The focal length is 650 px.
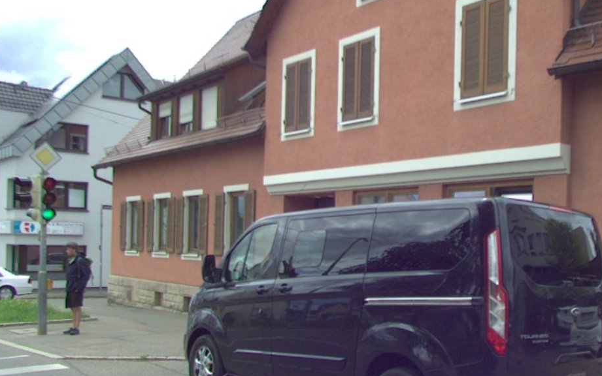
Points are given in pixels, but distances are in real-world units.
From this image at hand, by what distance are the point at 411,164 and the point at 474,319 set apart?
655cm

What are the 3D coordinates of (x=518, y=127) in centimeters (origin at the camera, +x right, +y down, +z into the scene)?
(310, -85, 910)

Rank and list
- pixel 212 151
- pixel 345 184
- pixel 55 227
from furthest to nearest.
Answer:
pixel 55 227
pixel 212 151
pixel 345 184

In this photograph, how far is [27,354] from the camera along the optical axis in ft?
35.1

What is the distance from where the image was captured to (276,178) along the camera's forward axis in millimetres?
14054

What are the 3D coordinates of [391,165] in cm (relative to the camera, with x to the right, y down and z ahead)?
(157, -38, 1117)

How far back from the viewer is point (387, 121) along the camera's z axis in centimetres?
1132

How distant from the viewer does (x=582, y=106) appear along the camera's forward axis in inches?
336

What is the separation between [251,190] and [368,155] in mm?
4336

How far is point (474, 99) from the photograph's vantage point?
9775mm

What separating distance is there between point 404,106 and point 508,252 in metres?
6.97

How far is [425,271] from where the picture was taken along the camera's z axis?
4733mm

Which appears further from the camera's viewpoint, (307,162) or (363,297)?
(307,162)

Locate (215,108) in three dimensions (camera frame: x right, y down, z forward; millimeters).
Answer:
(-2110, -1941, 17200)

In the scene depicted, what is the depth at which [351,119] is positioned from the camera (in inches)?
478

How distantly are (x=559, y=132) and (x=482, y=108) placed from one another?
145 cm

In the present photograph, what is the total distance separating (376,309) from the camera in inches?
198

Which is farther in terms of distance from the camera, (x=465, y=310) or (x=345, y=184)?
(x=345, y=184)

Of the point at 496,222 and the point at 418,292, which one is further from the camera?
the point at 418,292

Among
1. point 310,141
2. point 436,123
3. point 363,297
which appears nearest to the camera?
point 363,297

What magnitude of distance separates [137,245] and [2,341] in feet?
26.8

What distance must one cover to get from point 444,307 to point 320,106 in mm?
8777

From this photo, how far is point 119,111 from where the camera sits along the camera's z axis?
34372 millimetres
